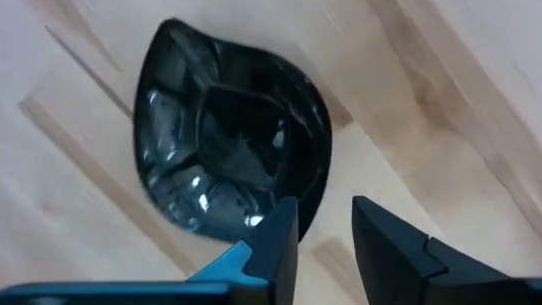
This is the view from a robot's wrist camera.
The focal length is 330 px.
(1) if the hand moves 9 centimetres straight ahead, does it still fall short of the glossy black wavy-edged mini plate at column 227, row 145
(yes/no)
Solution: no
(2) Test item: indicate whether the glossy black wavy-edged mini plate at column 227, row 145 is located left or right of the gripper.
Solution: left
